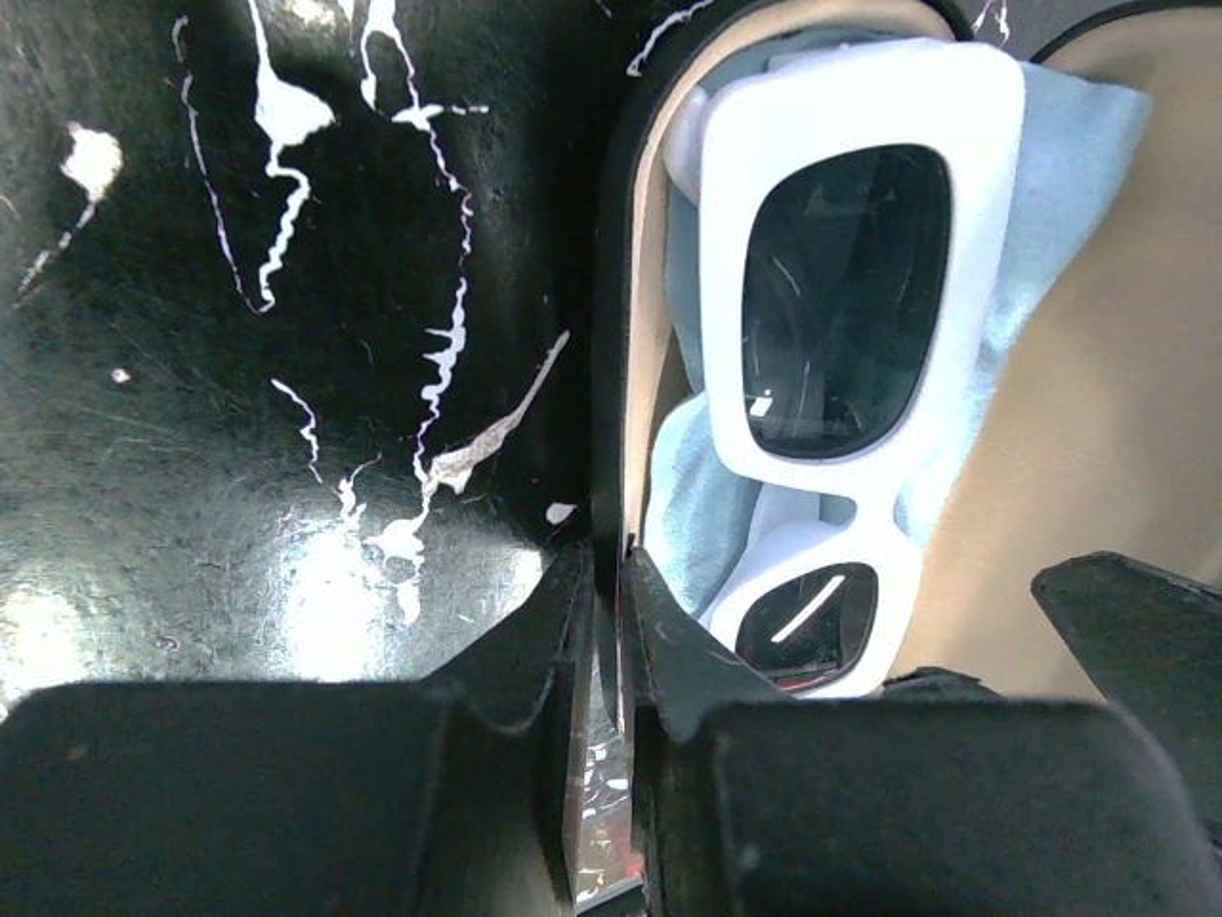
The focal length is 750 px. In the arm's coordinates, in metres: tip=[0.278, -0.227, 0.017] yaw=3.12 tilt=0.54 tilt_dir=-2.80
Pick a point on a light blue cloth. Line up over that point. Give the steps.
Light blue cloth: pixel (1083, 125)
Where the gripper would land: (604, 562)
Gap right in the picture ≈ 0.057 m
Gap up in the picture ≈ 0.083 m
Picture right, in the arm's axes = (cos(yaw), sin(yaw)) = (cos(3.12), sin(3.12)) = (-1.000, 0.022)
Picture up, in the arm's axes = (-sin(yaw), cos(yaw)) = (-0.022, -1.000)
Move = gap right × picture right + gap up × picture up = 0.057 × (-1.000, 0.022) + 0.083 × (-0.022, -1.000) = (-0.059, -0.082) m
Target = tip + move = (0.278, -0.227) + (-0.059, -0.082) = (0.219, -0.309) m
Distance to move = √((-0.059)² + (-0.082)²) = 0.101 m
Lined up already (within 0.02 m)? 0.101 ≥ 0.02, so no
